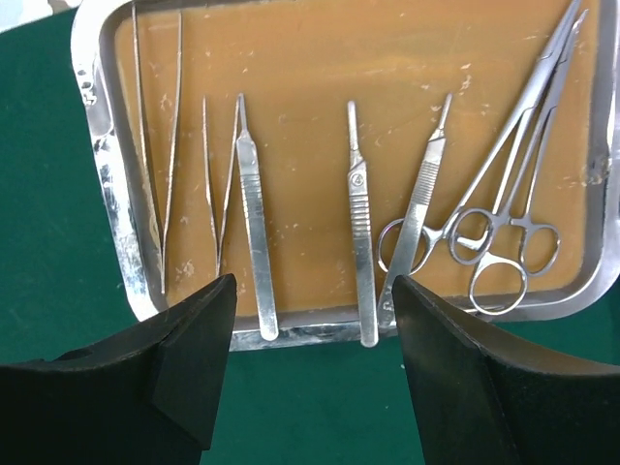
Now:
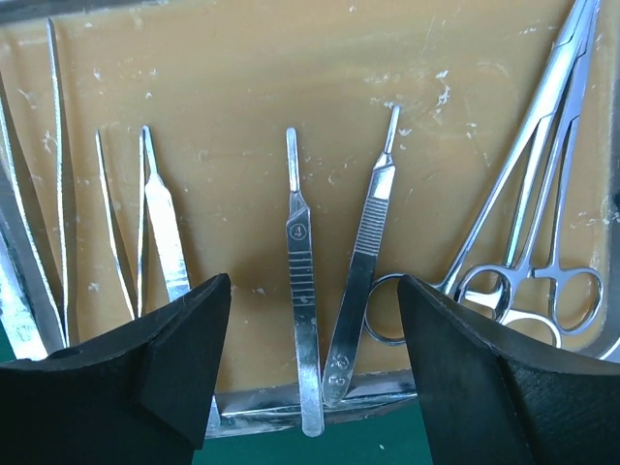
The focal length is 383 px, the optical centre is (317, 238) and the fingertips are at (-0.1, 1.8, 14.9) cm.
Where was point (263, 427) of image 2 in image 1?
[310, 340]
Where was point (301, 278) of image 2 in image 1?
[357, 215]
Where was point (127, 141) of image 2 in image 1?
[224, 105]
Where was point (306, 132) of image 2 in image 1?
[361, 104]
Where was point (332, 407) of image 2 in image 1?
[384, 327]
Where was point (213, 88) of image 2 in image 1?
[294, 68]
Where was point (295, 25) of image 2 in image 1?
[360, 24]
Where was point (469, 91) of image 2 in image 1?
[484, 80]
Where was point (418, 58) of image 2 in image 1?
[448, 54]
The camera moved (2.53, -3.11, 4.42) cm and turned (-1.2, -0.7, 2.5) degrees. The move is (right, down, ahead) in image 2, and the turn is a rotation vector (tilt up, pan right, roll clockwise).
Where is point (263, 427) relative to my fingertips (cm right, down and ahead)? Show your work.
Match in image 1: (310, 340)
Lens distortion: small
Corrected for the turn = (310, 340) rotated by (1.2, 0.7, -2.5) degrees = (319, 332)
Disparity in y = 332 - 427 = -95 px
Pixels from centre = 332 - 238 = 94 px
Depth = (focal length × move down - pixels from centre × move ahead) / disparity = (383 × (-3.11) - 94 × 4.42) / (-95) = (-1191.13 - 415.48) / (-95) = -1606.61 / (-95) = 16.9 cm
Right of the camera = (x - centre x) × depth / focal length = (263 - 317) × 16.9 / 383 = -2.4 cm
Down from the camera = (y - centre y) × depth / focal length = (427 - 238) × 16.9 / 383 = 8.3 cm
Offset = (right, down, depth) - fingertips = (-2.4, 8.3, 16.9) - (-0.1, 1.8, 14.9) = (-2.3, 6.5, 2.0) cm
Between the fingers? no
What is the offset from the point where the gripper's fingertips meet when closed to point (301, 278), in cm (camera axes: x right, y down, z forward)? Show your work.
Match in image 1: (357, 215)
Lens distortion: small
Corrected for the turn = (357, 215) rotated by (1.2, 0.7, -2.5) degrees = (361, 205)
Disparity in y = 205 - 278 = -73 px
Pixels from centre = 205 - 238 = -33 px
Depth = (focal length × move down - pixels from centre × move ahead) / disparity = (383 × (-3.11) - (-33) × 4.42) / (-73) = (-1191.13 - (-145.86)) / (-73) = -1045.27 / (-73) = 14.3 cm
Right of the camera = (x - centre x) × depth / focal length = (301 - 317) × 14.3 / 383 = -0.6 cm
Down from the camera = (y - centre y) × depth / focal length = (278 - 238) × 14.3 / 383 = 1.5 cm
Offset = (right, down, depth) - fingertips = (-0.6, 1.5, 14.3) - (-0.1, 1.8, 14.9) = (-0.5, -0.3, -0.6) cm
Between the fingers? yes
